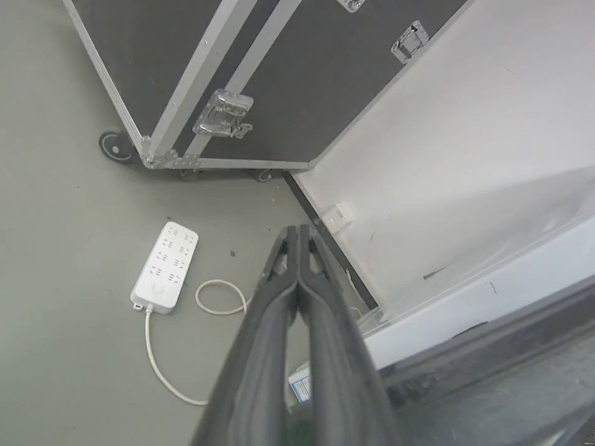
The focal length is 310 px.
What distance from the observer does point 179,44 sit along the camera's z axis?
69.4 cm

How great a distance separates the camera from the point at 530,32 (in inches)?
39.01

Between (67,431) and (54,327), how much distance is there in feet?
0.599

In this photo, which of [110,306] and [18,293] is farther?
[110,306]

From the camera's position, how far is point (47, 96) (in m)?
0.917

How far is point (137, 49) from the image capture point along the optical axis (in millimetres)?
815

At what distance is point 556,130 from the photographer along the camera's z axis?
97.7 cm

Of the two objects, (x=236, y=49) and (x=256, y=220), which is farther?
(x=256, y=220)

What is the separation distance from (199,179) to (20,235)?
56.0 centimetres

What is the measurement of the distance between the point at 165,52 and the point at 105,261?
1.725ft

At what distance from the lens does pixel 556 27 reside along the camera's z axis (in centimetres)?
95.6

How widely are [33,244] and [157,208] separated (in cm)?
31.9

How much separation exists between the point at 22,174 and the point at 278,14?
2.341ft

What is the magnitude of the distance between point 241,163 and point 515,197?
0.982 meters

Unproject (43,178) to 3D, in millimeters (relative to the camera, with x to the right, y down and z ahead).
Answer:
(-630, -110, 741)

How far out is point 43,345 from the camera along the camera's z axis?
0.539 metres

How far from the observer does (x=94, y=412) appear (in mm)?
522

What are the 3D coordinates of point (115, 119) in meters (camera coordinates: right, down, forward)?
(-0.631, -0.360, 1.041)

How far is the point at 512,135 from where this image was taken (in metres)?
1.050

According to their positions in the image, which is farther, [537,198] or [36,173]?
[537,198]

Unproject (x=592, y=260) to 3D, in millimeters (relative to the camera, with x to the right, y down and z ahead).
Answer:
(425, 55, 415)

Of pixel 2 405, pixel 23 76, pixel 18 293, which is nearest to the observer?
pixel 2 405

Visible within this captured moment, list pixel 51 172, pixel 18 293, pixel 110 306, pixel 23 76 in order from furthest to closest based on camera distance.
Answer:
pixel 23 76
pixel 51 172
pixel 110 306
pixel 18 293
